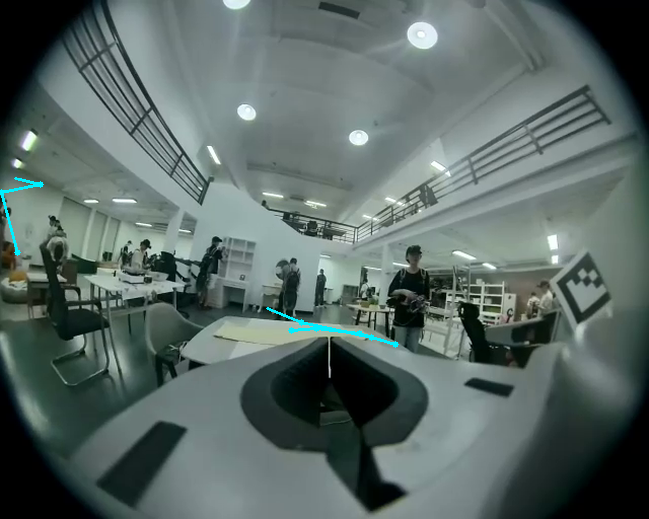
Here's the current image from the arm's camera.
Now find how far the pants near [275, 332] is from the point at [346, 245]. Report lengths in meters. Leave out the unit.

5.90

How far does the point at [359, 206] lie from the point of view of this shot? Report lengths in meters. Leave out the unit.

7.12

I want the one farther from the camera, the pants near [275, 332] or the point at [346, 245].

point at [346, 245]

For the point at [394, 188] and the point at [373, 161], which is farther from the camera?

point at [394, 188]

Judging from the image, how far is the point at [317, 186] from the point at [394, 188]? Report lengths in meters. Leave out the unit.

3.80

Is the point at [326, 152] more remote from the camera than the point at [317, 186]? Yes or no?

no

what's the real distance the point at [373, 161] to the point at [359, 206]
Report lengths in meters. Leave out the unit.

2.30

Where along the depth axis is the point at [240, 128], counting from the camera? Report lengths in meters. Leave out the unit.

4.10

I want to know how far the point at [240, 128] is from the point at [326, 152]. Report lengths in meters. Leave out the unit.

3.36

